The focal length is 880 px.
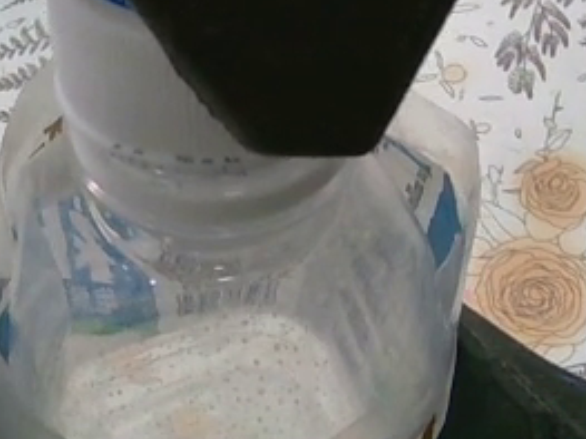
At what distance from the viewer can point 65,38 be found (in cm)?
7.3

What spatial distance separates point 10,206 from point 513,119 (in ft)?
0.876

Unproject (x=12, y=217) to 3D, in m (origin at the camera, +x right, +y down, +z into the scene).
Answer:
(-0.034, 0.000, 0.103)

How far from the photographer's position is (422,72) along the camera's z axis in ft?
1.171

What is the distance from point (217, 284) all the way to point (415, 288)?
0.025m

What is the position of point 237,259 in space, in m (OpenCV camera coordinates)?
(-0.006, 0.004, 0.092)

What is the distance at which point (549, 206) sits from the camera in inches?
12.64

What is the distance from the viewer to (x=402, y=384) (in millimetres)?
102

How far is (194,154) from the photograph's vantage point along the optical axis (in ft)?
0.258

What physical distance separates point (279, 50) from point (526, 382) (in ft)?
0.185

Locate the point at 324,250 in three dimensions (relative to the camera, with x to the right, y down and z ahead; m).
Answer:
(0.003, 0.003, 0.098)

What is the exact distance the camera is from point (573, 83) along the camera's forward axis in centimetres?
34.5

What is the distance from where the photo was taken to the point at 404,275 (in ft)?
0.342

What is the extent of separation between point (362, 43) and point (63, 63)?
0.088ft

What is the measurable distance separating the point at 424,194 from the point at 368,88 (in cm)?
4.6

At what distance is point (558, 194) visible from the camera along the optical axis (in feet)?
1.059

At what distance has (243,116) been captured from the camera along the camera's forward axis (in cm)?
7.0
